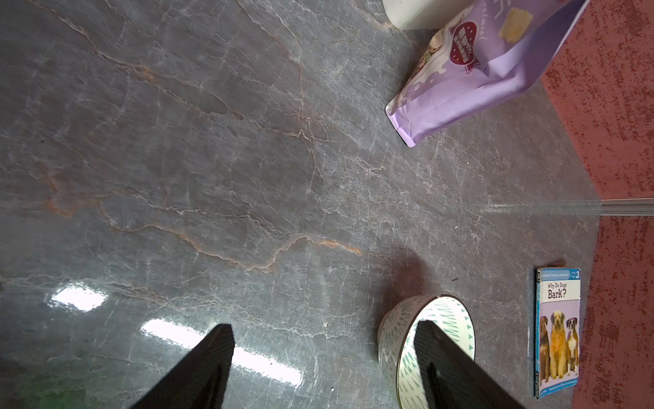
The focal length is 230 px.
* **range to the bowl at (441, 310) from gripper tips:** 22 cm.
* **left-right and up-down from the tool axis to the lilac-purple soft stand-up pouch:** Right 14 cm, up 10 cm.
* **depth of the lilac-purple soft stand-up pouch:** 19 cm.
